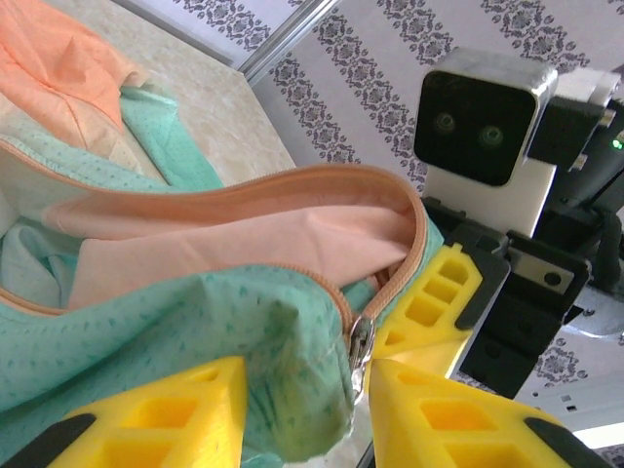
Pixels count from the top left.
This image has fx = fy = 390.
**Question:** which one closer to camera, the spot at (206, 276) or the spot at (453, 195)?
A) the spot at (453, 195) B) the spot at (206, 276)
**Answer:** B

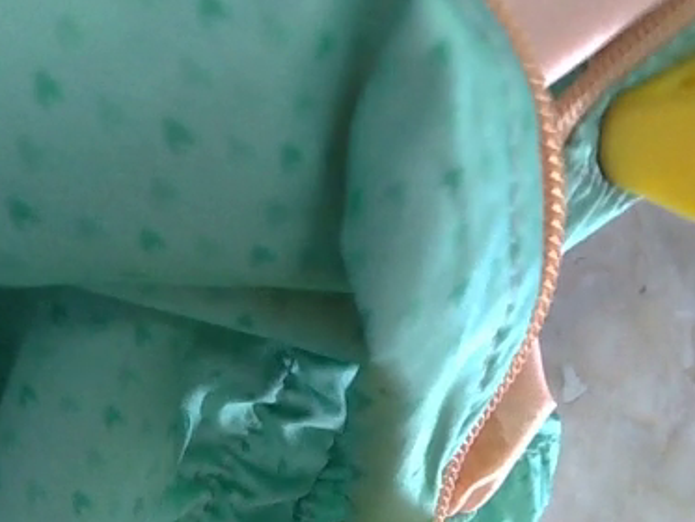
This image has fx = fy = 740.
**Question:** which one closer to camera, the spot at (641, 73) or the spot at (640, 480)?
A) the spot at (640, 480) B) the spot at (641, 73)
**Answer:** B

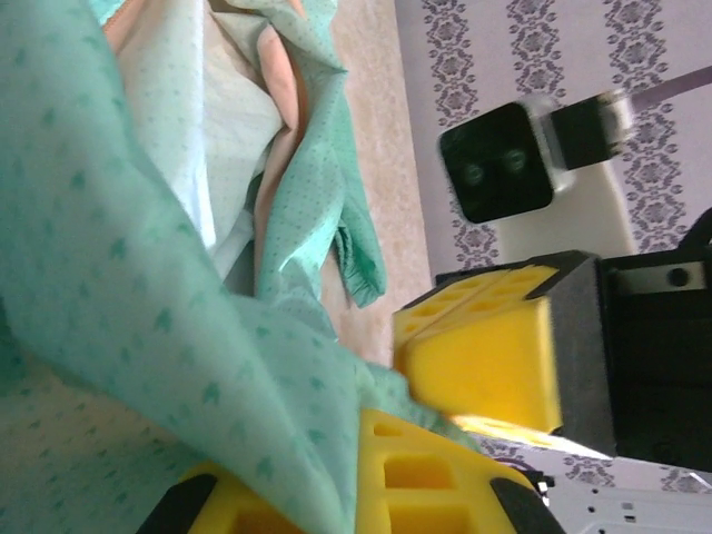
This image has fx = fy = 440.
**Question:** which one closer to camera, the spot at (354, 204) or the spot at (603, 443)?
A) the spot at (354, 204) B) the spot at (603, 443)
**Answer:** B

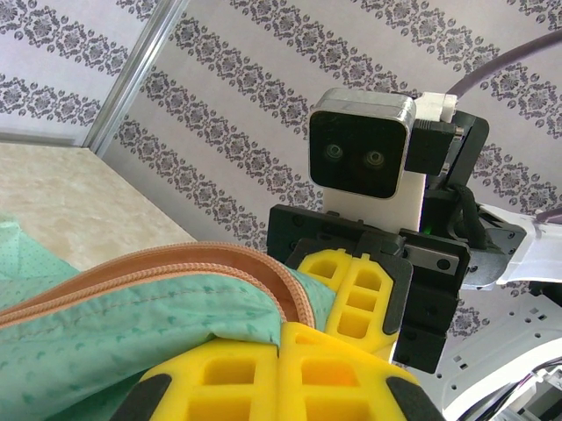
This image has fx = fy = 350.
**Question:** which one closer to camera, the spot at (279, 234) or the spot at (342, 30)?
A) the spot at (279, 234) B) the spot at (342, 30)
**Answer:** A

